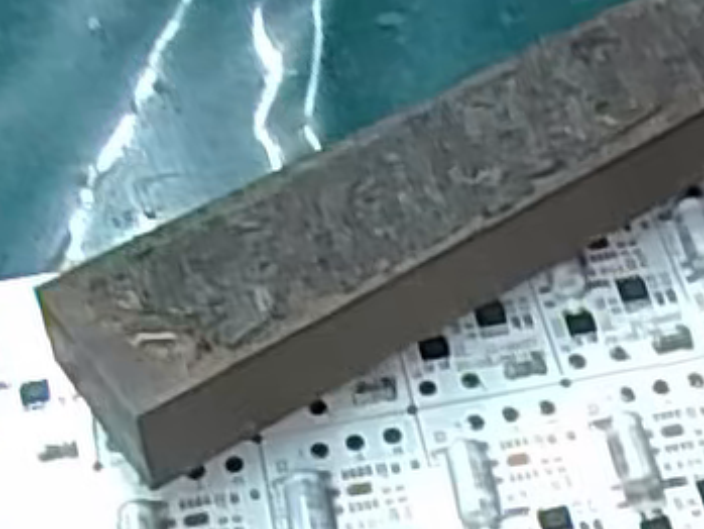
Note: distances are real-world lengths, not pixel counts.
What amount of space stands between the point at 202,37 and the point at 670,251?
4.09 inches

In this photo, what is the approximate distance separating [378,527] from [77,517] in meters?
0.046

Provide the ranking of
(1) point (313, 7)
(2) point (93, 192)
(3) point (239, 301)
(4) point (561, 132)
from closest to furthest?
1. (3) point (239, 301)
2. (4) point (561, 132)
3. (2) point (93, 192)
4. (1) point (313, 7)

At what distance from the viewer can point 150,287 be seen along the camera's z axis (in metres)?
0.207

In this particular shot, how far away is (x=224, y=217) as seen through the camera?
0.714 ft

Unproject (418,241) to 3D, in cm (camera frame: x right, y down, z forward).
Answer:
(1.0, -0.4, 21.2)

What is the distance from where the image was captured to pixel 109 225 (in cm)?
25.2

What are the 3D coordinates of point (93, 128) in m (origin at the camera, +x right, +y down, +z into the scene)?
(-0.049, -0.026, 0.267)

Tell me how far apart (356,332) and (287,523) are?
1.23 inches

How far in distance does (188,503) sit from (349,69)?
0.099 metres

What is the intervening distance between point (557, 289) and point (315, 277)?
5.1 cm

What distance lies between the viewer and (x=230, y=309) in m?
0.203

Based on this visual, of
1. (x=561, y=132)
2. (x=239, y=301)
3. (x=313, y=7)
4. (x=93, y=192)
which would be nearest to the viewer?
(x=239, y=301)

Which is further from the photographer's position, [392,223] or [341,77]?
[341,77]

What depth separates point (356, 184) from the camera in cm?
22.1

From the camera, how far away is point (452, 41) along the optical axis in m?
0.279

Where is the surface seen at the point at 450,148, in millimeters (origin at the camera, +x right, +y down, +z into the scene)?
(16, -19, 227)

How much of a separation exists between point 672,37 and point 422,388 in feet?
0.256

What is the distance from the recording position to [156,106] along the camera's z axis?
27.0 centimetres

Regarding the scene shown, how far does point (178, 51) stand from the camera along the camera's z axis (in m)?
0.279

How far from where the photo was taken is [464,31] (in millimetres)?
281

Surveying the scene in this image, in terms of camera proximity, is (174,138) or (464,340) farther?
(174,138)
